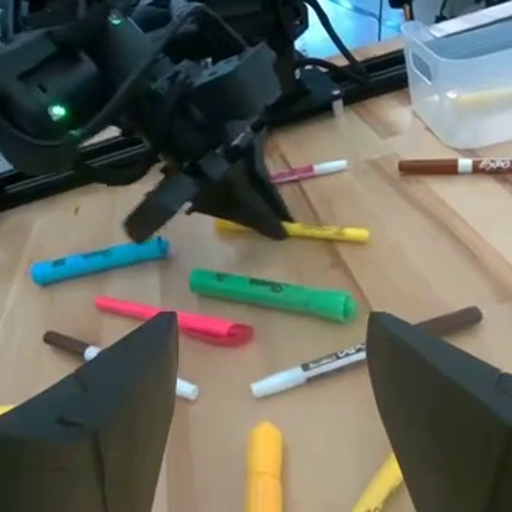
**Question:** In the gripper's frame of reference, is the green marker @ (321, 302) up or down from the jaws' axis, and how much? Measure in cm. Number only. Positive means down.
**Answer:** 7.8

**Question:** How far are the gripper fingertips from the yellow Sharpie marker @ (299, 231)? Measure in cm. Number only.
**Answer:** 26.7

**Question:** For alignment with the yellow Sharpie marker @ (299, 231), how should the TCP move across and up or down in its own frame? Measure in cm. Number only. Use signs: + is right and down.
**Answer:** 4.2, 6.1

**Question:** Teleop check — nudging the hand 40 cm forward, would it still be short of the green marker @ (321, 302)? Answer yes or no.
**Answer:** No.

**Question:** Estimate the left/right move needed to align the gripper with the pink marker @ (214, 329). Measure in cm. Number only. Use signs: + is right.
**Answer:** -2.1

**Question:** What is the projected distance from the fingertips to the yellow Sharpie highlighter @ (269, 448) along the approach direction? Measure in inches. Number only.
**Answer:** 3.3

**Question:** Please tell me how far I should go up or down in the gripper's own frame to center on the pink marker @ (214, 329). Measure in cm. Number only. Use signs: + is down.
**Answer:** 9.9

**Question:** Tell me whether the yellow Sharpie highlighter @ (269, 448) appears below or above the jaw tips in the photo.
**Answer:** Below.

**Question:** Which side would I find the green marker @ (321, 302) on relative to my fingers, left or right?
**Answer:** right

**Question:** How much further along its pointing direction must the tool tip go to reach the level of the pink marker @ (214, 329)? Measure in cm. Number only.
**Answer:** 17.1

